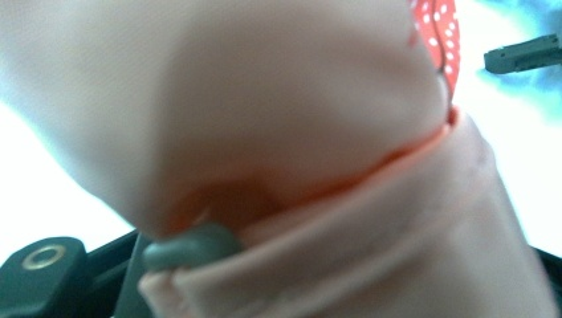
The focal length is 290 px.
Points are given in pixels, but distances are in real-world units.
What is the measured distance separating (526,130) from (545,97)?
1.37 inches

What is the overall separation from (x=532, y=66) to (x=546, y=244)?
126mm

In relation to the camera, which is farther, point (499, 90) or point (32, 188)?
point (499, 90)

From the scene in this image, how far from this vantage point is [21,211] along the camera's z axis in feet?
0.591

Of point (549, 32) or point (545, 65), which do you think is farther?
point (549, 32)

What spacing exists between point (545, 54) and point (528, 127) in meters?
0.055

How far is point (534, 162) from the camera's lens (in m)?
0.214

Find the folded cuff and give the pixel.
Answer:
(371, 225)

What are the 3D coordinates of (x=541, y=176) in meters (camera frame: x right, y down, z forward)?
(0.193, 0.013, 0.212)

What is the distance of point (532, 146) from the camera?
8.56 inches

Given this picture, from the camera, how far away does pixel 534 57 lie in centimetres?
19.8

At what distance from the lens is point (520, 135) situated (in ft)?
0.719

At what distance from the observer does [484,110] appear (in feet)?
0.732

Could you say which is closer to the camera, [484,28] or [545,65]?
[545,65]

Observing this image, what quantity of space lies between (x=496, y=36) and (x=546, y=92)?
0.061 metres

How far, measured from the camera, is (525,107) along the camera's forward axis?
225 mm

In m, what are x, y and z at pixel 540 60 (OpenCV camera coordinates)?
(0.180, -0.069, 0.199)

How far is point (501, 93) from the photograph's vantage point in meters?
0.227
